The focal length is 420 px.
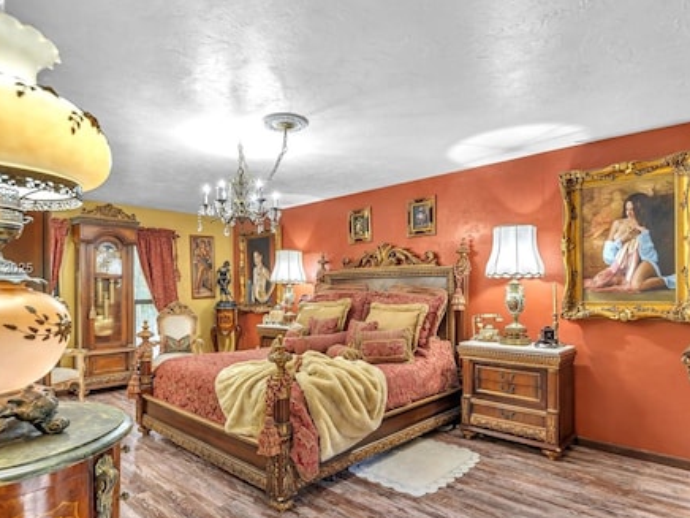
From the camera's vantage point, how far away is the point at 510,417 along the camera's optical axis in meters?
3.38

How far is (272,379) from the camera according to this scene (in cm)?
255

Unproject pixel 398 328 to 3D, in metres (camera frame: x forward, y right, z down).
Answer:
(3.84, 0.48, 0.64)

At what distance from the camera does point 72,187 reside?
0.92 metres

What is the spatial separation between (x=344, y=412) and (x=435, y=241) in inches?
90.3

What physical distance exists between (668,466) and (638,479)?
381mm

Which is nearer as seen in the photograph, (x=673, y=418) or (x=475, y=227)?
(x=673, y=418)

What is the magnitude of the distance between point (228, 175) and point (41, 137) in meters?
3.63

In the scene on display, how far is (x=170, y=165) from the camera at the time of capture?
12.8 feet

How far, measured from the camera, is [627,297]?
325 cm

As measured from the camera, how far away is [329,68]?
2.24 metres

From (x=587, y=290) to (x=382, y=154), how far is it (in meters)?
2.03

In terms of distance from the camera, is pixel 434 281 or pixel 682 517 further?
pixel 434 281

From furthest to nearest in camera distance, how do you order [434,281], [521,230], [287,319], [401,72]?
1. [287,319]
2. [434,281]
3. [521,230]
4. [401,72]

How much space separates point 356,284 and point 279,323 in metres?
1.15

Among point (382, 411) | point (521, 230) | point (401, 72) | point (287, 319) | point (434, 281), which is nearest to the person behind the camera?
point (401, 72)

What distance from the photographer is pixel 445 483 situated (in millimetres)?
2762

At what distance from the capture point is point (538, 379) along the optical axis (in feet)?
10.7

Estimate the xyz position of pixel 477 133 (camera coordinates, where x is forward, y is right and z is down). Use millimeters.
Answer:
(3242, 1000, -946)

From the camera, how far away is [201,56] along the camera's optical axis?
2085 mm

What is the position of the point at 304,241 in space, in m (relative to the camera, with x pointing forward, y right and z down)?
(5.91, -0.57, -0.24)

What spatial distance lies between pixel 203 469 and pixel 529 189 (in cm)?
350
